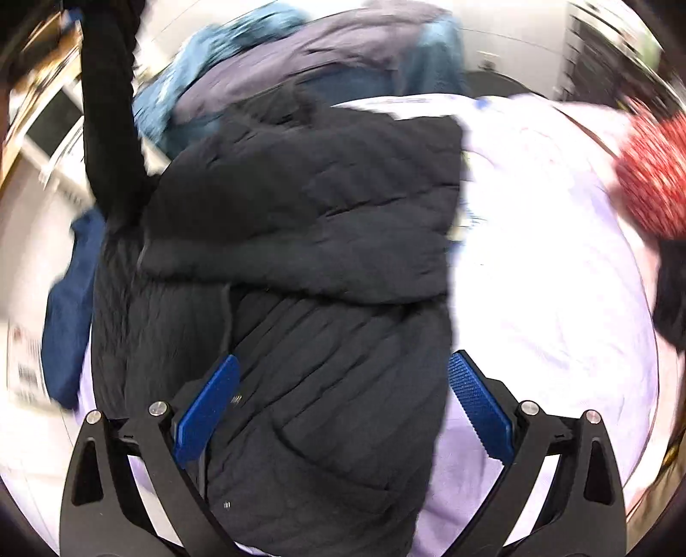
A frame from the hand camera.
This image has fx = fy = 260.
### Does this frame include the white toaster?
No.

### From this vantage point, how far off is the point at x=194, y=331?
11 inches.

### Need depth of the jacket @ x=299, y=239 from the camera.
10 inches.

